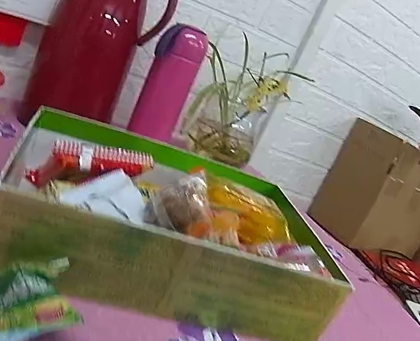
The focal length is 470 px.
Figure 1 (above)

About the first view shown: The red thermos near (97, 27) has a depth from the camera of 58 centimeters.
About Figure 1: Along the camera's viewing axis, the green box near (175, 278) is 31 centimeters out.
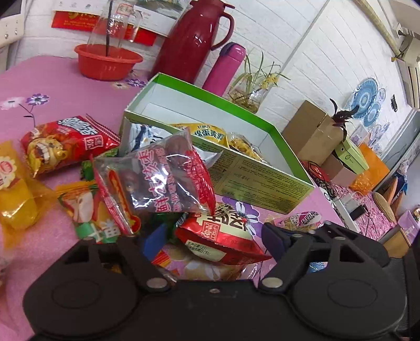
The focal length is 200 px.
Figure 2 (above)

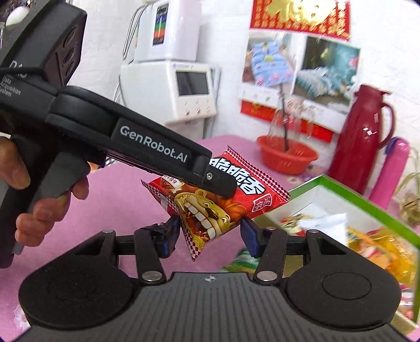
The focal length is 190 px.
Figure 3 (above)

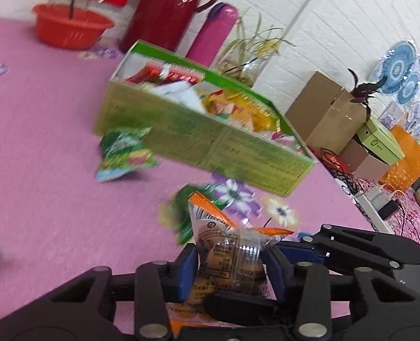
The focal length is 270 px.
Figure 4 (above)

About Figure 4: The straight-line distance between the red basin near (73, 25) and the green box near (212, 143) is 34 centimeters.
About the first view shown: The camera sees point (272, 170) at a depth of 95 centimeters.
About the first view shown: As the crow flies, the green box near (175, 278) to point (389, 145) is 71 centimeters.
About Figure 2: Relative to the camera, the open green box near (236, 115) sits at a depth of 40 centimeters.
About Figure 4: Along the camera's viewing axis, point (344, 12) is 74 centimeters out.
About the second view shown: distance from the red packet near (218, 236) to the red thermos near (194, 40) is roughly 48 centimeters
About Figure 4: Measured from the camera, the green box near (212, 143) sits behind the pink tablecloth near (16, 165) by 11 centimeters.
